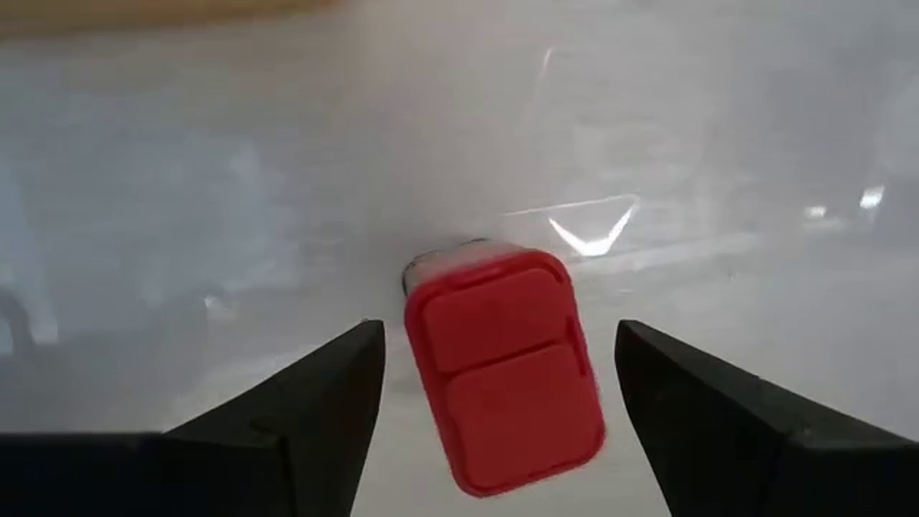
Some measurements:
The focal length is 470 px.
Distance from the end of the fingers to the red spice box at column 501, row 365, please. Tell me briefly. 18 mm.
